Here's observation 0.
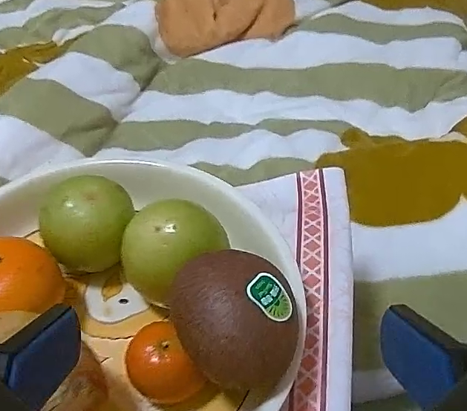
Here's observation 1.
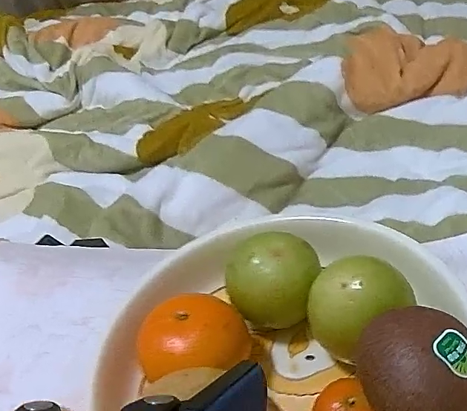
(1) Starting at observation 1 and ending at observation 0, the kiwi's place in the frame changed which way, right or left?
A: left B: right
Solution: A
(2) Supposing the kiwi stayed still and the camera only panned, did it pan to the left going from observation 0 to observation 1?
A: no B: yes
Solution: B
